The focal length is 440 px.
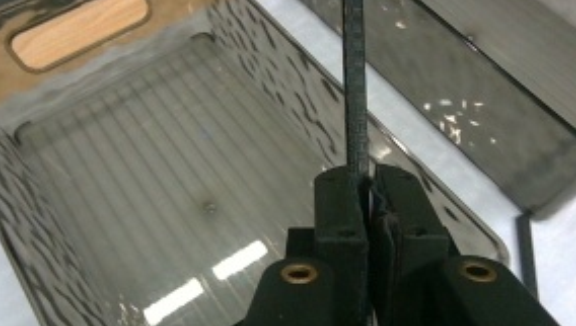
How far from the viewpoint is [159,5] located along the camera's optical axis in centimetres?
29.9

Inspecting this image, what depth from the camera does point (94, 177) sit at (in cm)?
27.8

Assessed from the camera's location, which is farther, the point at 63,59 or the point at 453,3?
the point at 453,3

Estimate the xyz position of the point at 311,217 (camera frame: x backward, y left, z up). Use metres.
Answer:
(-0.254, -0.014, -0.032)

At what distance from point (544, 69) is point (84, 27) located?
33.5 cm

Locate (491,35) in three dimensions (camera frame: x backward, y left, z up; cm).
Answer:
(-32.0, -15.1, 9.5)

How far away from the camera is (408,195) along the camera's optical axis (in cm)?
9.1

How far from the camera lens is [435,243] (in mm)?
76

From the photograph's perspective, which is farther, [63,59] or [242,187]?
[63,59]

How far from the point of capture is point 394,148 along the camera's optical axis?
0.194m

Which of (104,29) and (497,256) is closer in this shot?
(497,256)

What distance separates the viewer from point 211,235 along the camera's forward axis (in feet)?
0.829

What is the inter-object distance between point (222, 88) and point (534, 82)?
0.215 meters

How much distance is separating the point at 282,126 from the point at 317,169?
0.126 ft

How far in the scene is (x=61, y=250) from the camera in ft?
0.780

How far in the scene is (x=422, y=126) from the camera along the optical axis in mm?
284

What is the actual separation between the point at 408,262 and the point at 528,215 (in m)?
0.209
